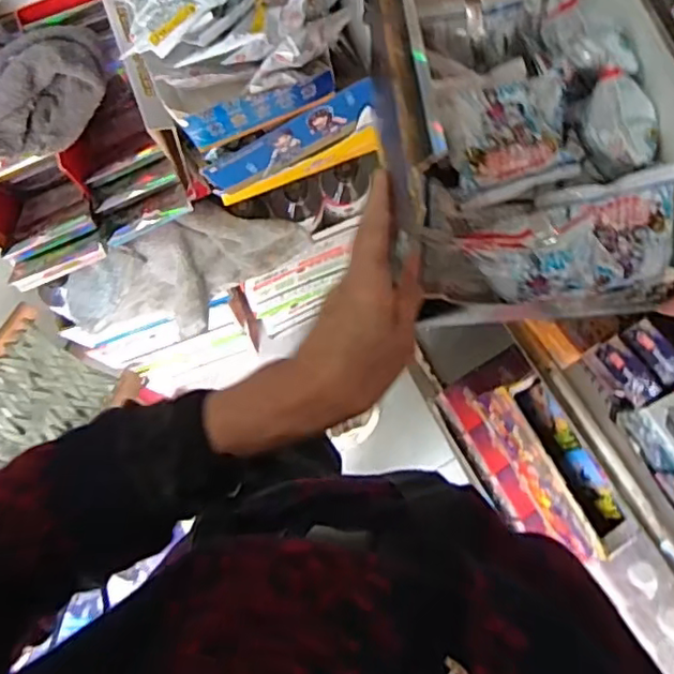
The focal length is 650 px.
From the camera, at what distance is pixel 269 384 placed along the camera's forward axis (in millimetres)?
373

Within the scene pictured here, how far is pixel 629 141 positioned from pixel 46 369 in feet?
3.189

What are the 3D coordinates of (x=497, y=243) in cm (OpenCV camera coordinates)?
(9.1, -5.6, 36.8)

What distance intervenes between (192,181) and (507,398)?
1.839ft

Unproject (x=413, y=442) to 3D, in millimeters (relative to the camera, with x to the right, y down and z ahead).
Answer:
(145, 181, 1330)

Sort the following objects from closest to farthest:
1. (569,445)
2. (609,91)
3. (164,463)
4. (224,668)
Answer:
1. (224,668)
2. (164,463)
3. (609,91)
4. (569,445)

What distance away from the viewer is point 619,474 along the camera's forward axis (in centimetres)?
87.9

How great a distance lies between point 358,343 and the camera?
0.358 metres

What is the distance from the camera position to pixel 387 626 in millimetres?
276

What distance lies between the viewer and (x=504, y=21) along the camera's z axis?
453mm

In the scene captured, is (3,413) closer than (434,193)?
No

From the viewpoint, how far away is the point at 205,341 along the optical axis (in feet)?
3.782

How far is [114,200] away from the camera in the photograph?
66.4cm

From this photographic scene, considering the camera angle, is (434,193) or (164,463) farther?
(434,193)

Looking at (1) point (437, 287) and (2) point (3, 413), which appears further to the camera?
(2) point (3, 413)

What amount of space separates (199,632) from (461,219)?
0.846ft

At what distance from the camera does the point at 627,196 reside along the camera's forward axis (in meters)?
0.388

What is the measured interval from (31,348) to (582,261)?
3.207 feet

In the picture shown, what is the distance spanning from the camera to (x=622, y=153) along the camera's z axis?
0.406m

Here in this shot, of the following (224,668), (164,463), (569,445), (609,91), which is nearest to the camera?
(224,668)

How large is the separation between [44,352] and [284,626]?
949 mm

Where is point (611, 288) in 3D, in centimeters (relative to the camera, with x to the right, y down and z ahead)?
(15.8, -3.2, 38.2)
